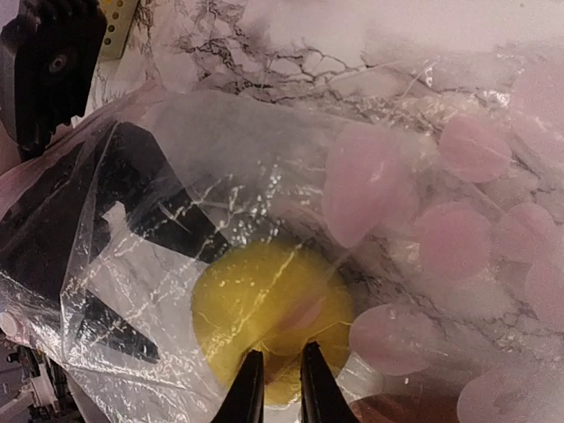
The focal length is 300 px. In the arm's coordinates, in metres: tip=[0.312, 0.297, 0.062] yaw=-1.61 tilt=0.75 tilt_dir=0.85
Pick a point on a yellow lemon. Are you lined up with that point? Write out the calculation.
Yellow lemon: at (273, 297)
Where the gripper would land, going straight down: (287, 357)
Error right in the picture ≈ -0.012 m
Error up in the picture ≈ 0.019 m
Picture right, in the arm's axes = (cos(yaw), sin(yaw)) = (cos(-1.61), sin(-1.61)) = (-0.039, -0.999)
Picture up, in the arm's axes = (-sin(yaw), cos(yaw)) = (0.999, -0.039)
Move = error right × picture right + error up × picture up = -0.012 × (-0.039, -0.999) + 0.019 × (0.999, -0.039) = (0.019, 0.011) m
Goal = tip + move = (0.312, 0.297) + (0.019, 0.011) = (0.331, 0.308) m
Distance to move = √(0.019² + 0.011²) = 0.022 m
Lined up (within 0.02 m)? 0.022 ≥ 0.02, so no
